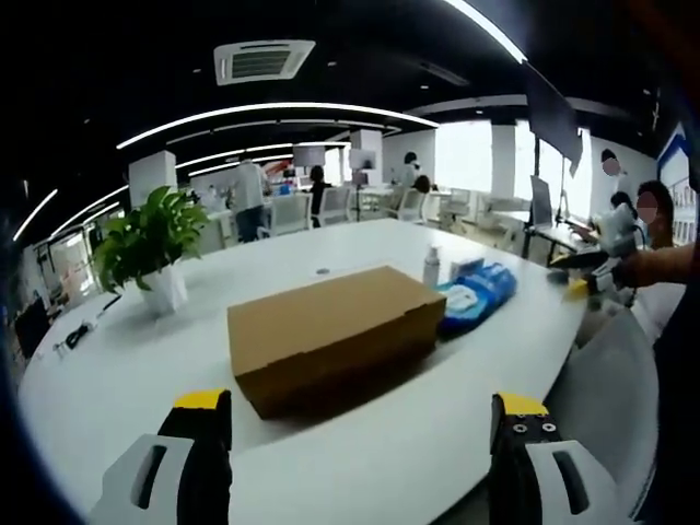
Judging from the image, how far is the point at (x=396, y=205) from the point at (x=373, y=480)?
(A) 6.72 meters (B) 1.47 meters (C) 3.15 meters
(C) 3.15 meters

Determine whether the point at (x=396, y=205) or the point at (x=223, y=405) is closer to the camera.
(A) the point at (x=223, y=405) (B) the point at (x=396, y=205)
(A) the point at (x=223, y=405)

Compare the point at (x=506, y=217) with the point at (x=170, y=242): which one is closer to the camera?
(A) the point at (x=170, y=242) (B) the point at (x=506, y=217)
(A) the point at (x=170, y=242)

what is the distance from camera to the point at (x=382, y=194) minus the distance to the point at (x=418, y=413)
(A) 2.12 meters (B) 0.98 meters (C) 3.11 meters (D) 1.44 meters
(C) 3.11 meters

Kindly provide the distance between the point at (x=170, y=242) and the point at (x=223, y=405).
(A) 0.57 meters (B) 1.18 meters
(A) 0.57 meters

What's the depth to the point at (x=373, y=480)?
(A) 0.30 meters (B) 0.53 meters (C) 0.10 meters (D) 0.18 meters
(D) 0.18 meters

